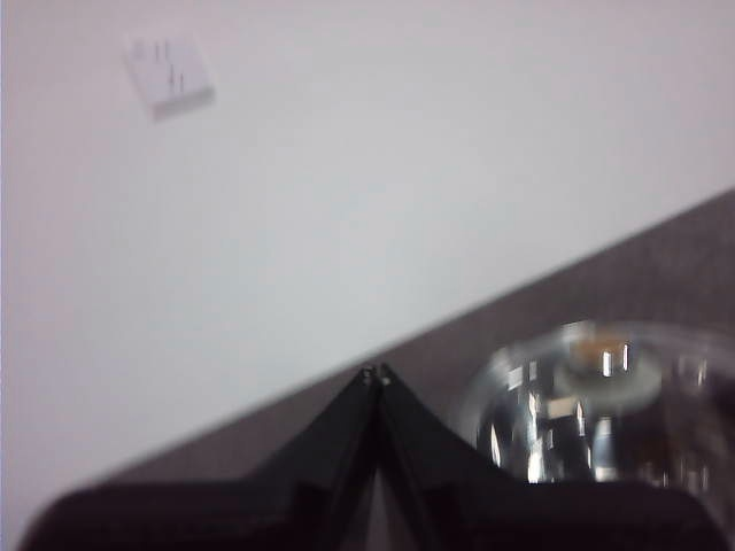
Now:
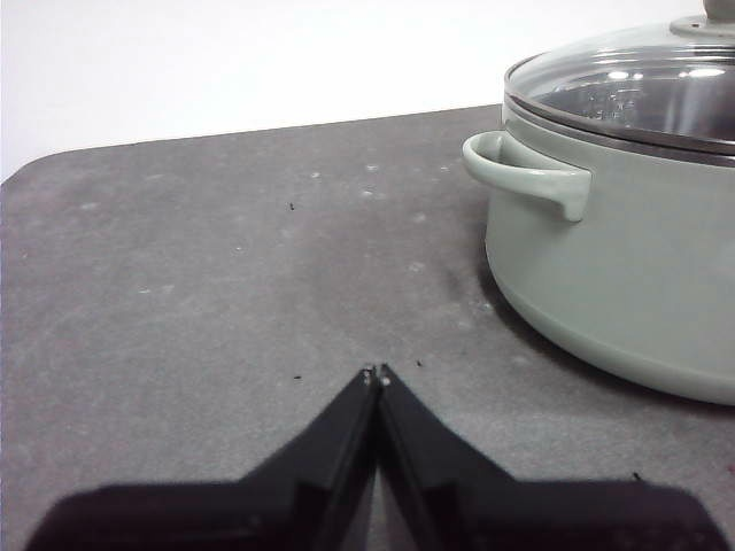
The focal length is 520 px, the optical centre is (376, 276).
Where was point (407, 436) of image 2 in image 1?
on the gripper
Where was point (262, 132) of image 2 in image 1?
[238, 421]
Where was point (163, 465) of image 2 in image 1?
out of view
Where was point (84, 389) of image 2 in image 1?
out of view
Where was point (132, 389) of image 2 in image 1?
out of view
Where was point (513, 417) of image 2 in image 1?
out of view
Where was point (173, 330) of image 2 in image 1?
out of view
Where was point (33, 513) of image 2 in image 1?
out of view
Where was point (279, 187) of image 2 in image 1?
hidden
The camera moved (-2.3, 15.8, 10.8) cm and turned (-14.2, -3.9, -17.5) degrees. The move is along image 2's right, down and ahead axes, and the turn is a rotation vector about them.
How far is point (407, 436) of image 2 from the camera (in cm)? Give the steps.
Same point in image 1: it moves with the camera, so can't triangulate
Depth ≈ 9.2 cm
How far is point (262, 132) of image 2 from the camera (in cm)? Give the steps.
Same point in image 1: (238, 421)
Lens distortion: small
Without the rotation = (238, 421) rotated by (14.2, 3.9, 17.5) degrees = (262, 249)
Disparity in y = 249 − 132 = 117 px
Pixels from centre = 249 − 276 = -27 px
Depth = (focal length × move down − pixels from centre × move ahead) / disparity = (520 × 15.8 − (-27) × 10.8) / 117 = (8216 − (-291.6)) / 117 = 8507.6 / 117 = 72.7 cm
